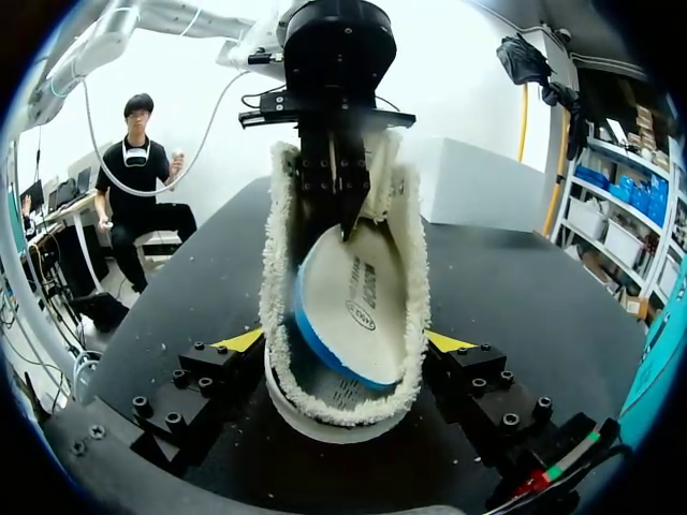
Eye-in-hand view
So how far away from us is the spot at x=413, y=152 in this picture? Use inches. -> It's roughly 15.7 inches from the lens.
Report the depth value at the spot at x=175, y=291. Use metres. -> Looks like 0.158 metres.
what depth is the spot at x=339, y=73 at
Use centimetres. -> Its depth is about 12.1 centimetres.
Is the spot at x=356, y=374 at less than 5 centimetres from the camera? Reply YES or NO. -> NO
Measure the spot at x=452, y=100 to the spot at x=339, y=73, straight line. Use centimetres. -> 159.3 centimetres or so.
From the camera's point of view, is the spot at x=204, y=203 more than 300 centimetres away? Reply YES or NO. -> NO
